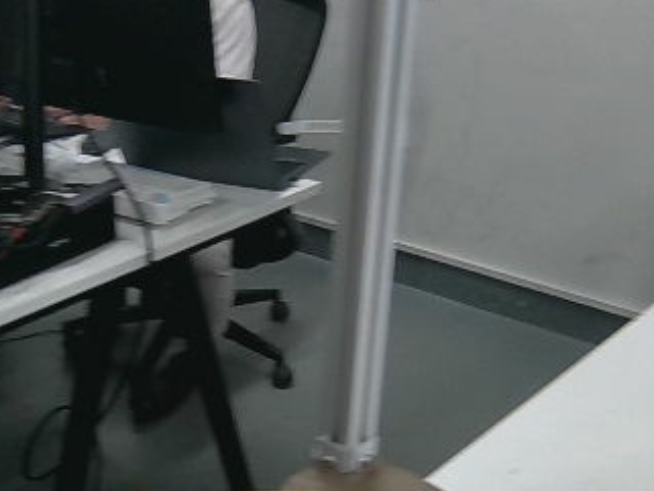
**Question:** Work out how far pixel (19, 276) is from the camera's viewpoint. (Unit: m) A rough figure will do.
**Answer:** roughly 1.22 m

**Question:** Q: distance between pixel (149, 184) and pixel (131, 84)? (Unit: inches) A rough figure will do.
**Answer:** roughly 6 in

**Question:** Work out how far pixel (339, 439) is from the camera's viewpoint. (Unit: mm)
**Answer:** roughly 746 mm

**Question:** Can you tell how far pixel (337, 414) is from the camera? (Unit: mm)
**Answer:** roughly 738 mm

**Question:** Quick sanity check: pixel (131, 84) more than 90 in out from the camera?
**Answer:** no

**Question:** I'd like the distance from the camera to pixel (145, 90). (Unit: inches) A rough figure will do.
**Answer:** roughly 58 in

